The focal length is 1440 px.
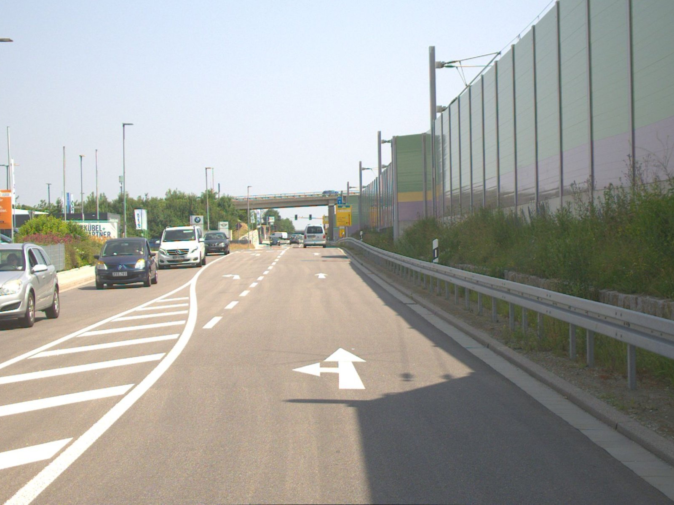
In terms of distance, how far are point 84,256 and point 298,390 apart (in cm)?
4837

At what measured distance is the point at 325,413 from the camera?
39.7ft

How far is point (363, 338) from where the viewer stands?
67.3ft

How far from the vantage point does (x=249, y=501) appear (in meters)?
8.20

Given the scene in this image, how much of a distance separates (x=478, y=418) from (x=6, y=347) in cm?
1027

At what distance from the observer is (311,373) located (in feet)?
50.6

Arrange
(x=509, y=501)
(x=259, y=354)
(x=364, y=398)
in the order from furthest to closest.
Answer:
(x=259, y=354) → (x=364, y=398) → (x=509, y=501)

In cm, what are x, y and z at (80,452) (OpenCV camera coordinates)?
(-176, 136, 990)

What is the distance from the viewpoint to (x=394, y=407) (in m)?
12.5

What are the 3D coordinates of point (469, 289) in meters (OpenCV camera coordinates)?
(2.68, 0.74, 29.33)

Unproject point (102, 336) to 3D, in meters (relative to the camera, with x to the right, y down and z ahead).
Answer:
(-3.44, 1.23, 21.18)

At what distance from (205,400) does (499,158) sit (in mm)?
36523

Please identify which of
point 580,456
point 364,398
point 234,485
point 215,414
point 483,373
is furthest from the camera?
point 483,373

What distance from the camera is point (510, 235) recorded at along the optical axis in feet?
122

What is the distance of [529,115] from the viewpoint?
41162 millimetres

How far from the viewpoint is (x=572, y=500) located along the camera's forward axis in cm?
824

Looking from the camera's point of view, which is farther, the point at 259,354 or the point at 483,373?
the point at 259,354

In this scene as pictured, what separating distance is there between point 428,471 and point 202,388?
4.99 m

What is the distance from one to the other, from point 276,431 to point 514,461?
7.19ft

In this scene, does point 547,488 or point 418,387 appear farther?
point 418,387

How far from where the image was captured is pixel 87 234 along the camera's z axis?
72.3 meters

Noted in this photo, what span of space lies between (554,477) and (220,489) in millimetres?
2127

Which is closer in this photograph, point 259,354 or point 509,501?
point 509,501
